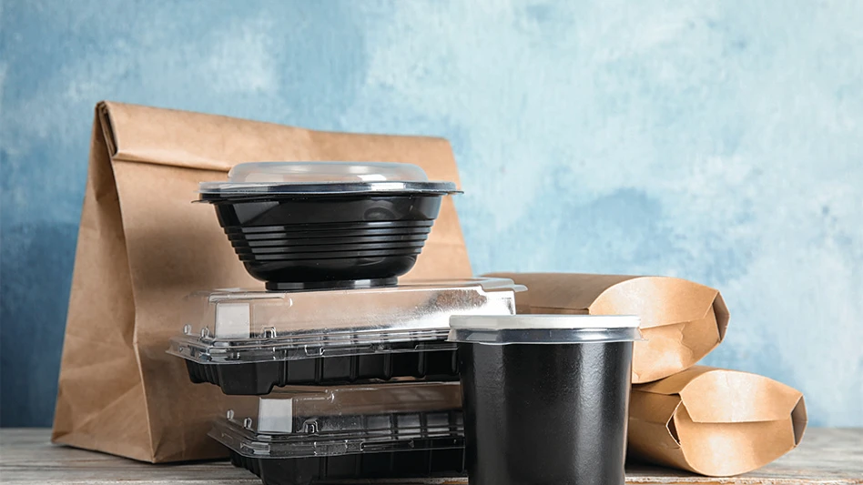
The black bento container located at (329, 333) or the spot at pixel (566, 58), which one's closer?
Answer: the black bento container located at (329, 333)
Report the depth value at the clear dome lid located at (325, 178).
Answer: around 85.6 centimetres
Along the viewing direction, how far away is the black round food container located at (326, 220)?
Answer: around 84.4 centimetres
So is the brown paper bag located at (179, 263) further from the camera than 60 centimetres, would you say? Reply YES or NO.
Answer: YES
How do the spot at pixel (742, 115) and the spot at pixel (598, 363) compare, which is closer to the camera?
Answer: the spot at pixel (598, 363)
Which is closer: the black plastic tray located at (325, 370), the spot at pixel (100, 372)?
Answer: the black plastic tray located at (325, 370)
